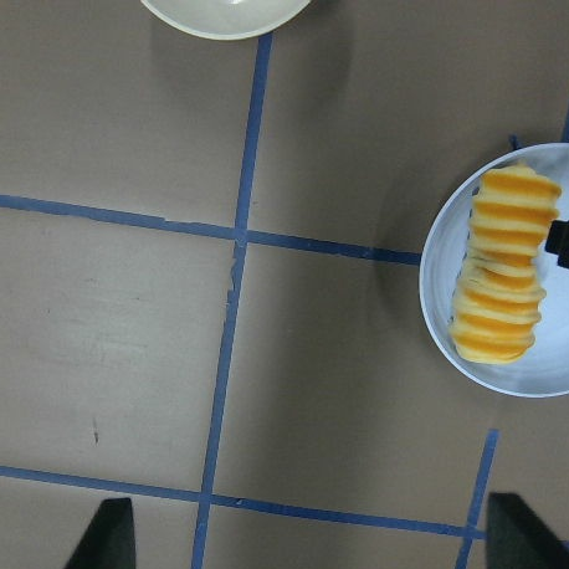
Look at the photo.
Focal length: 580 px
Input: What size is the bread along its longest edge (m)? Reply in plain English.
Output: Lengthwise, the bread comes in at around 0.148 meters.
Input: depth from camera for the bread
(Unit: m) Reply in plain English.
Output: The distance between the camera and the bread comes out to 0.421 meters.
